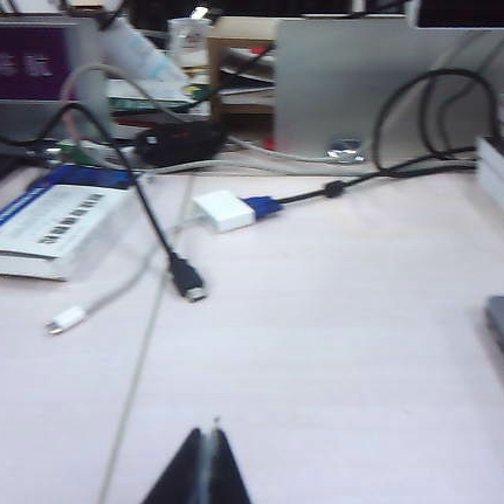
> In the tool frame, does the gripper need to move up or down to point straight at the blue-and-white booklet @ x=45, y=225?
Down.
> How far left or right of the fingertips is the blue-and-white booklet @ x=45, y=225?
Left: 179 mm.
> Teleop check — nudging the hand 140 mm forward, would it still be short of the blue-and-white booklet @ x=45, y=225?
Yes.
